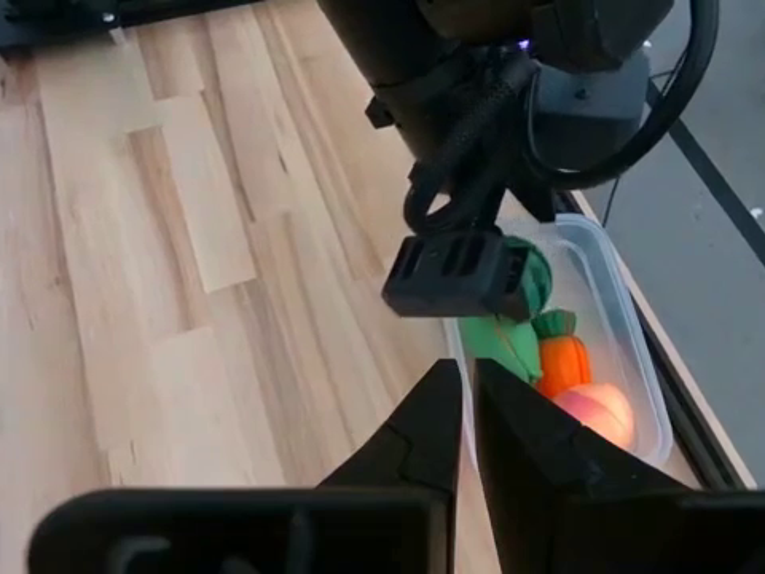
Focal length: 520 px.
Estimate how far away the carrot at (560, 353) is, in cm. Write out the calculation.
Actual size ≈ 3.3 cm
Opposite edges: (541, 355), (586, 352)
Size in the image = √((586 − 541)² + (355 − 352)²) = 45 px
Distance from the camera = focal length × actual size ÷ size in the image = 520 × 3.3 ÷ 45 = 38.1 cm
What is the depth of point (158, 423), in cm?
36.5
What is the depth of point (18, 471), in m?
0.344
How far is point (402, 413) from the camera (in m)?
0.079
